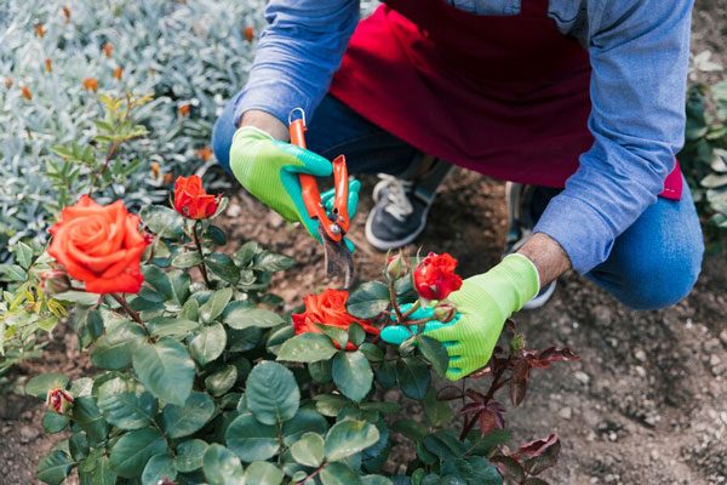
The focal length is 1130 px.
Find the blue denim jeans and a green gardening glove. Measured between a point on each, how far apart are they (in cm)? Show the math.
Blue denim jeans: at (630, 260), depth ≈ 137.7 cm
Green gardening glove: at (476, 314), depth ≈ 116.8 cm
Offset across the image ≈ 21.5 cm
Depth offset = 137.7 - 116.8 = 20.9 cm
Straight-line distance = √(offset across the image² + depth offset²) = √(21.5² + 20.9²) = 30.0 cm
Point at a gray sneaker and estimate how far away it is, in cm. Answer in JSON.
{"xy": [525, 224], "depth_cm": 164.6}
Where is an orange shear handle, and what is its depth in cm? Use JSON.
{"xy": [313, 184], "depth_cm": 126.5}
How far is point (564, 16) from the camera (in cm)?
127.6
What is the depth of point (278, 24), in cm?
141.0
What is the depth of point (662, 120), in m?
1.247
